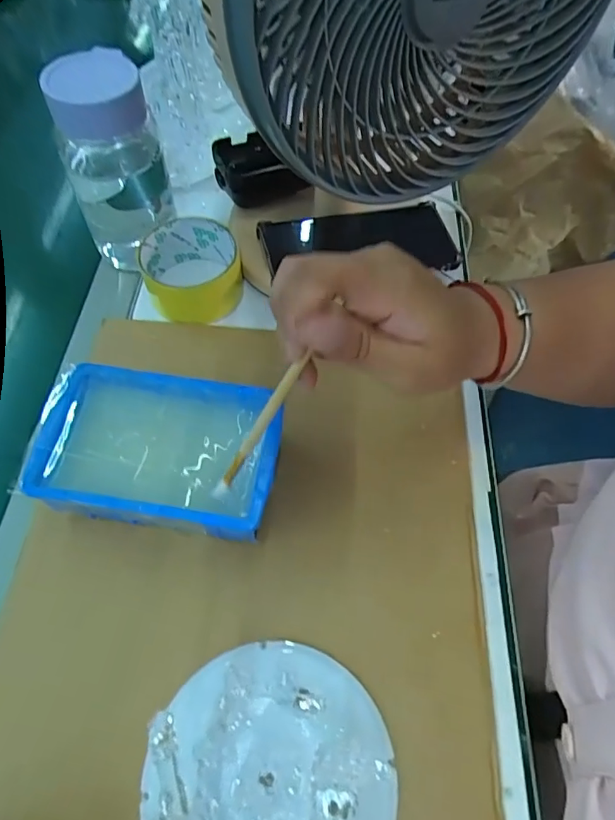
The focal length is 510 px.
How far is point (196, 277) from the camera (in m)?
0.41
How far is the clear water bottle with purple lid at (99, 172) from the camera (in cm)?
41.7
